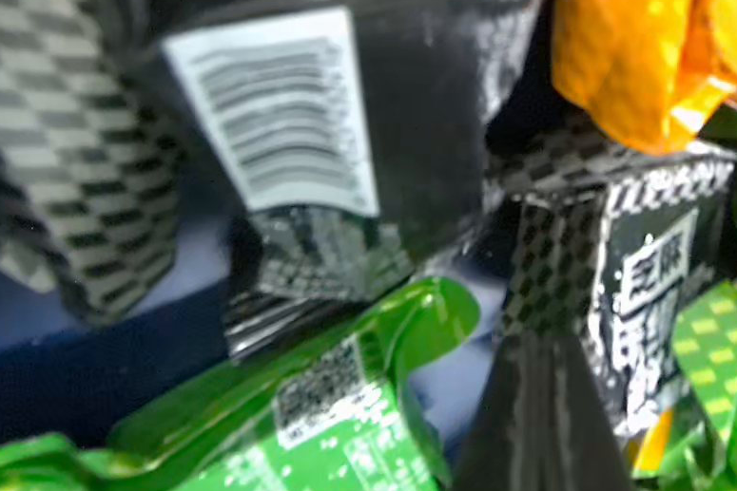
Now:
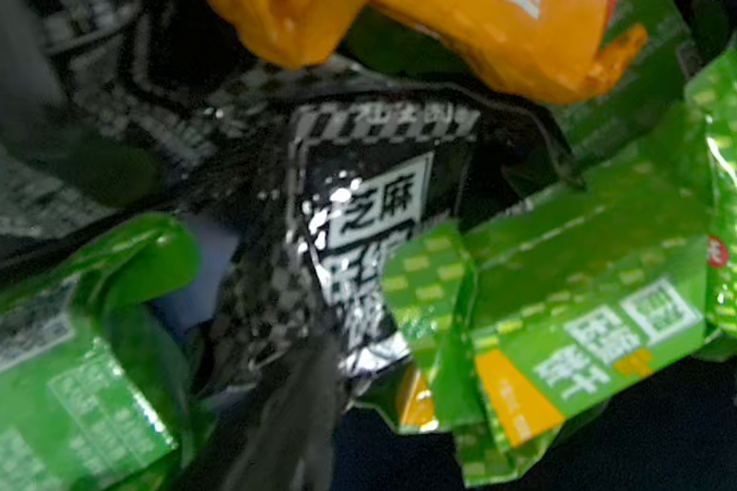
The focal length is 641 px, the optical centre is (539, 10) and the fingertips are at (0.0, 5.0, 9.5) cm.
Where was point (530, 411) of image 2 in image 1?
out of view
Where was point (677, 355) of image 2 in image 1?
out of view
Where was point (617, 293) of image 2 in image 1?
out of view
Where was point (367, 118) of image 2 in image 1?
[654, 184]
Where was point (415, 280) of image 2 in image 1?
[705, 343]
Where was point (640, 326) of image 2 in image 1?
out of view
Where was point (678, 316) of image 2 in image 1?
out of view
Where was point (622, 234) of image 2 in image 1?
out of view
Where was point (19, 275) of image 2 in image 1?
[303, 336]
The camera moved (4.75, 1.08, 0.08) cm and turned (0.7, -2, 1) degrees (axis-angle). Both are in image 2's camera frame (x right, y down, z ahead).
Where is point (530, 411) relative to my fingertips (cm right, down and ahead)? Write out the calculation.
Same point in image 1: out of view, so can't triangulate
Estimated depth ≈ 10.5 cm
Right of the camera ≈ -0.1 cm
Down from the camera ≈ 6.2 cm
From the fingertips = (right, down, depth) - fingertips = (-0.1, 6.2, 10.5) - (0.0, 5.0, 9.5) = (-0.1, 1.2, 1.0) cm
Between the fingers? maybe
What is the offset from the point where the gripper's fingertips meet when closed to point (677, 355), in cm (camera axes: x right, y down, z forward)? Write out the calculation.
Same point in image 1: out of view, so can't triangulate
Estimated depth ≈ 11.3 cm
Right of the camera ≈ 2.4 cm
Down from the camera ≈ 5.7 cm
From the fingertips = (right, down, depth) - fingertips = (2.4, 5.7, 11.3) - (0.0, 5.0, 9.5) = (2.4, 0.7, 1.8) cm
Between the fingers? maybe
